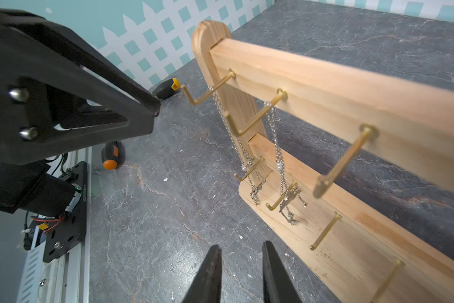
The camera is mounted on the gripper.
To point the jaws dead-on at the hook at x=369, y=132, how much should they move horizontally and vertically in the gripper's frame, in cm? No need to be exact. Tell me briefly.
It needs 5 cm to the right and 7 cm up.
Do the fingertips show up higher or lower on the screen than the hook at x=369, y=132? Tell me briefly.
The fingertips are lower in the picture.
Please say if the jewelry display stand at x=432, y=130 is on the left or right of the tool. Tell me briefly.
Right, no doubt.
